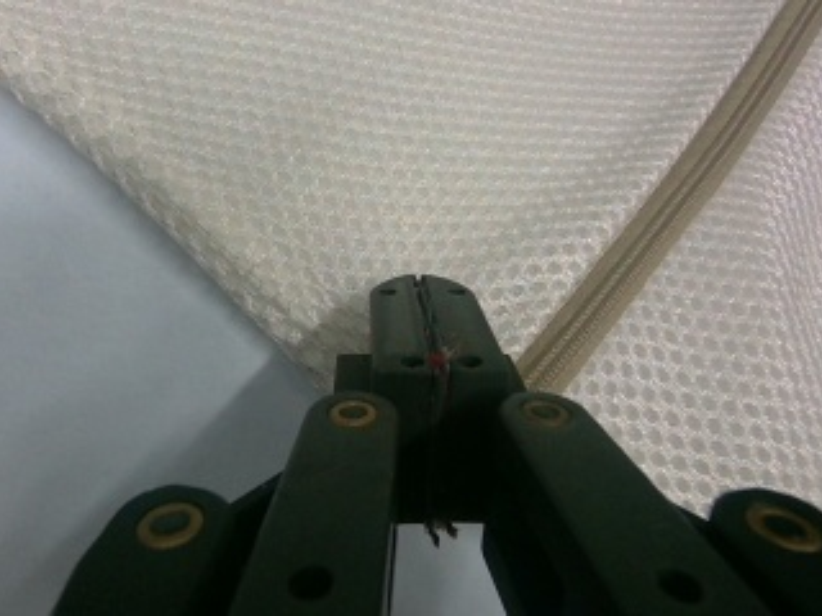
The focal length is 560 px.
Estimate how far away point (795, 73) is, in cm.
15.2
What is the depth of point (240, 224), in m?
0.109
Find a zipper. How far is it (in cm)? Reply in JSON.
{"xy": [556, 355], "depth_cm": 11.0}
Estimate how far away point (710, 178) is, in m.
0.135
